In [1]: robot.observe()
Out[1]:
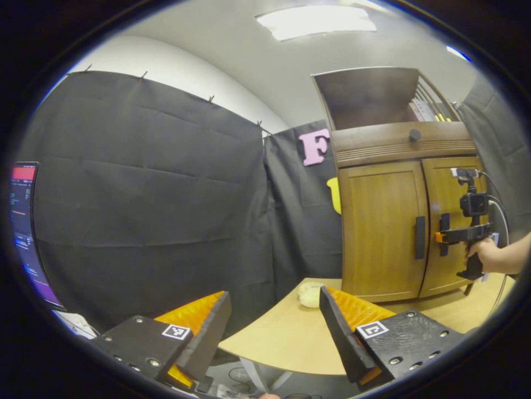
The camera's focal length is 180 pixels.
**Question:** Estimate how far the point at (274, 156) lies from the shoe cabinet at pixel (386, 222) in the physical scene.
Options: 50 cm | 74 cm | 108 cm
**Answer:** 108 cm

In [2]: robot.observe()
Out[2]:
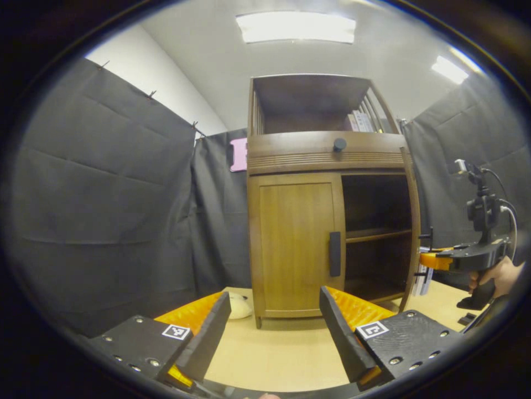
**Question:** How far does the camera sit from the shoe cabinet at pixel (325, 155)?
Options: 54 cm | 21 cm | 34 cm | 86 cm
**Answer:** 54 cm

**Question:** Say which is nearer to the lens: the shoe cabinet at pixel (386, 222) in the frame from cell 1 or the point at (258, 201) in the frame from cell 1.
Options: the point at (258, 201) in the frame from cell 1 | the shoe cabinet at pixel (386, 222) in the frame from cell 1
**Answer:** the shoe cabinet at pixel (386, 222) in the frame from cell 1

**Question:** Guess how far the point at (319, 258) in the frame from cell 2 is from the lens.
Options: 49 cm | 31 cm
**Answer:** 49 cm

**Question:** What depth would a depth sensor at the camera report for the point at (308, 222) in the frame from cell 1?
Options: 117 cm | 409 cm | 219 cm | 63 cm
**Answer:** 117 cm

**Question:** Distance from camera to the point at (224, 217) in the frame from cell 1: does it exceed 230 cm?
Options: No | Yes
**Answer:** No

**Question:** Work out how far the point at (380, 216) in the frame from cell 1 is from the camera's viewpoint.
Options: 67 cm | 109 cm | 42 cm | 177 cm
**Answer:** 42 cm

